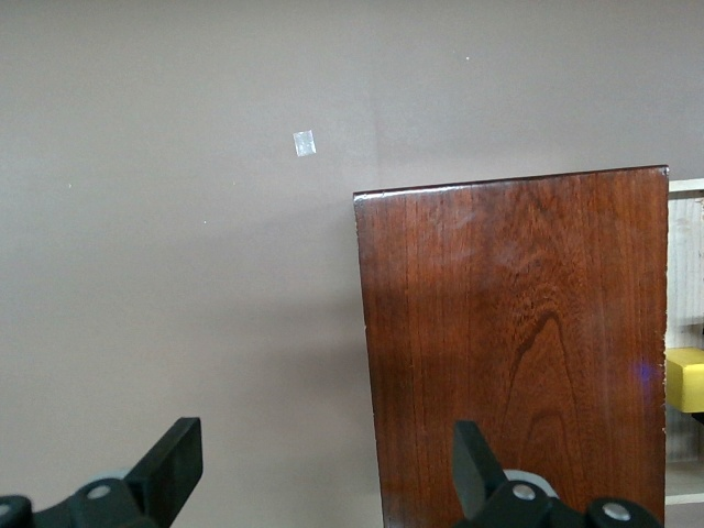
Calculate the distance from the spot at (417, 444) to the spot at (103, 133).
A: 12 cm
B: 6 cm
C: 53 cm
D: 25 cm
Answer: C
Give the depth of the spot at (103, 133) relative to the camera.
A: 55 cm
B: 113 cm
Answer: A
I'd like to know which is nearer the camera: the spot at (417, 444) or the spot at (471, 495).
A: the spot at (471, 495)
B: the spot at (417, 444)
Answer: A
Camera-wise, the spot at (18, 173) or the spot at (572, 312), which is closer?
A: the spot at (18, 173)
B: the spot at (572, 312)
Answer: B
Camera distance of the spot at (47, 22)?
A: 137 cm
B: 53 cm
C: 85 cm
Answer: B
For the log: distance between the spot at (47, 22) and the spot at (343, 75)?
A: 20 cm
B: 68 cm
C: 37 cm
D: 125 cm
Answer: C
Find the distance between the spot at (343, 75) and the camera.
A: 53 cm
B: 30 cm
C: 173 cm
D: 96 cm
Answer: A
